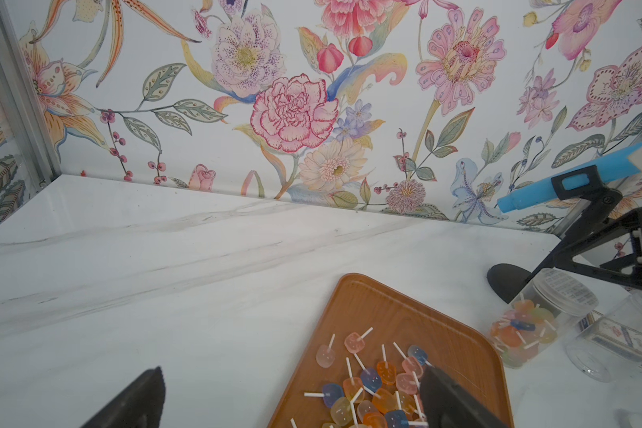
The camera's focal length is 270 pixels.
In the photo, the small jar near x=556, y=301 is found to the right of the gripper.
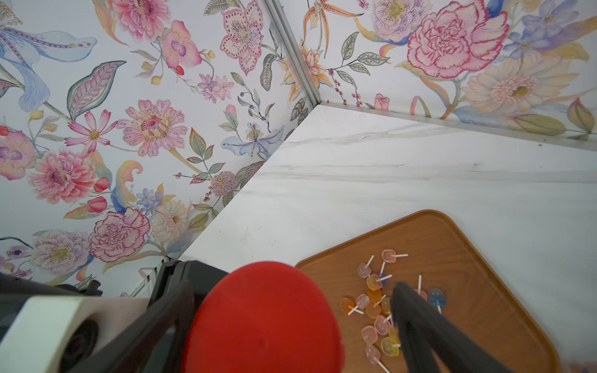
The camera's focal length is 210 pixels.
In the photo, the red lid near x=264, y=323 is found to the left of the gripper.
